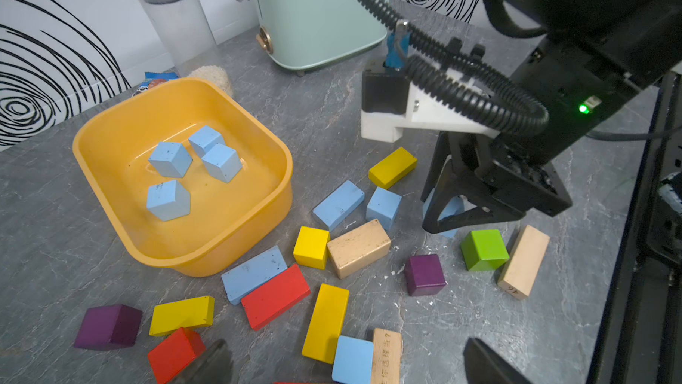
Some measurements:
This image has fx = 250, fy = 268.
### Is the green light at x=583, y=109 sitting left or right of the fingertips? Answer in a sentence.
In this image, the green light at x=583, y=109 sits on the gripper's right.

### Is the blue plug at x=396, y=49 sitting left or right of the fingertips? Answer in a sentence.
In this image, the blue plug at x=396, y=49 sits on the gripper's right.

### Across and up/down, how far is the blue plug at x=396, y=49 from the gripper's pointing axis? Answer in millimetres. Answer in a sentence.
The alignment correction needed for the blue plug at x=396, y=49 in the tool frame is 30 mm right and 96 mm up.

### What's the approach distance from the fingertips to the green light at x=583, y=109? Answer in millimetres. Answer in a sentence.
Looking down the gripper's axis, the fingertips are behind the green light at x=583, y=109 by 81 mm.

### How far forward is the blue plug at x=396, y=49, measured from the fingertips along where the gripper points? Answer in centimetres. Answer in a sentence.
Only counting the approach direction, the blue plug at x=396, y=49 is forward of the fingertip plane by 10.9 cm.

